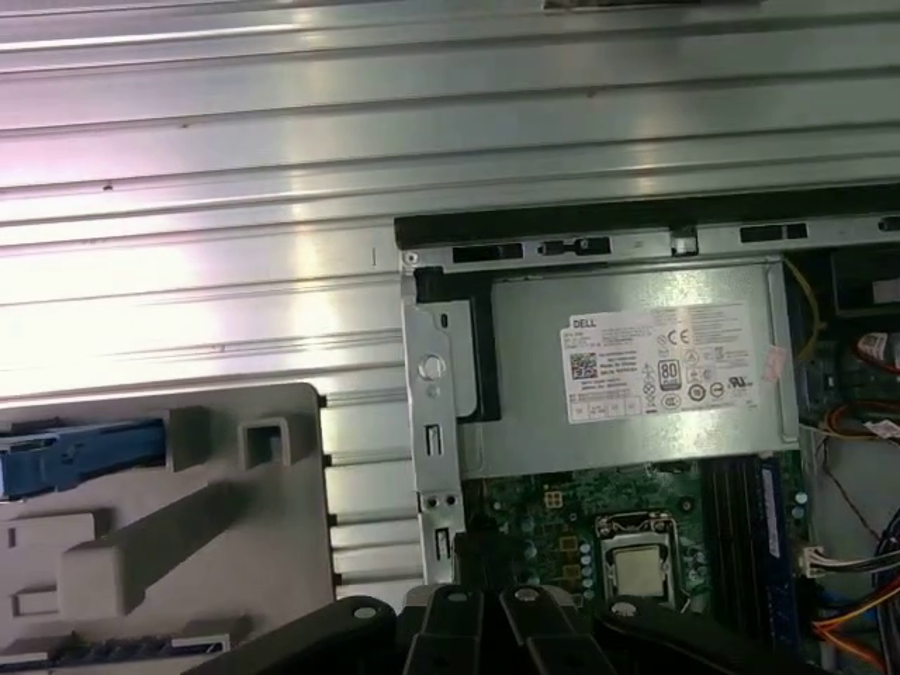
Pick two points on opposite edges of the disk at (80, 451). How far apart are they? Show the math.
Actual size ≈ 2.5 cm
Edge pixels: (76, 427), (85, 479)
Size in the image = sqrt((85 - 76)^2 + (479 - 427)^2) = 53 px
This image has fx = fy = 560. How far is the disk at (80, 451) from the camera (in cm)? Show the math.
Distance = focal length * actual size / size in the image = 560 * 2.5 / 53 = 26.4 cm
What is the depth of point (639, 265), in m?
0.220
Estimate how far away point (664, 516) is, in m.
0.357
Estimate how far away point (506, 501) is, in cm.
35.8
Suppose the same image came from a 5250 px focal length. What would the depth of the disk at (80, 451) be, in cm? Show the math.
Distance = focal length * actual size / size in the image = 5250 * 2.5 / 53 = 247.6 cm
